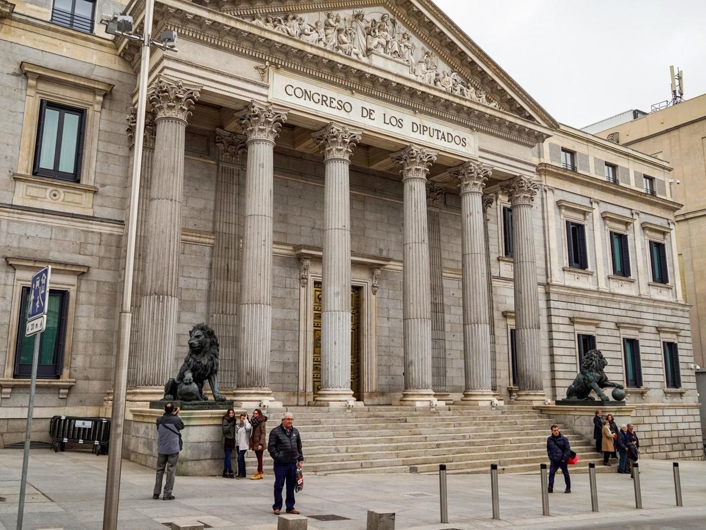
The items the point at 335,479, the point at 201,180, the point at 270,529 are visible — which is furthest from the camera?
the point at 201,180

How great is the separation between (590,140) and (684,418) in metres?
16.3

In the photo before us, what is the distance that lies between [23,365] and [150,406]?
17.9 ft

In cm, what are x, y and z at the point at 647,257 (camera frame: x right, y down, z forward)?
(1740, -42, 3945)

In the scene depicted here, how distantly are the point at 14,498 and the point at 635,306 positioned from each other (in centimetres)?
3419

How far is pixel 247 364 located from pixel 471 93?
15.1 metres

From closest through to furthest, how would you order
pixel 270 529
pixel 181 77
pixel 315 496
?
pixel 270 529, pixel 315 496, pixel 181 77

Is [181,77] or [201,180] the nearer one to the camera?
[181,77]

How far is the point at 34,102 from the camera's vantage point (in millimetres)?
21070

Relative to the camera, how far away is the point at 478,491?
610 inches

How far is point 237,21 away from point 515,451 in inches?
653

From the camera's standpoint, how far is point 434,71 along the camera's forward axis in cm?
2681

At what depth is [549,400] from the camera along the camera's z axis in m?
32.3

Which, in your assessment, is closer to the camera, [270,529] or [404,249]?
[270,529]

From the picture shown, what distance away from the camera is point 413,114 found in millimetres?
25886

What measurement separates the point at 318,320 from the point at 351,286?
1.98m

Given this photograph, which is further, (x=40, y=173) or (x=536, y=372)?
(x=536, y=372)

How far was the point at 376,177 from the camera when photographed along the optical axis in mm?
29631

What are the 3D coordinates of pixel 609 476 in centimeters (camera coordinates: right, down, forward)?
(816, 673, 2125)

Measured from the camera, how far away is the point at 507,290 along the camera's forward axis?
3282 centimetres

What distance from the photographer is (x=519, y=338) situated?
27790 millimetres

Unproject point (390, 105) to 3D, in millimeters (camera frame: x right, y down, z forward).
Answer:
(1448, -6070, 25293)

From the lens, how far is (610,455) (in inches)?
900
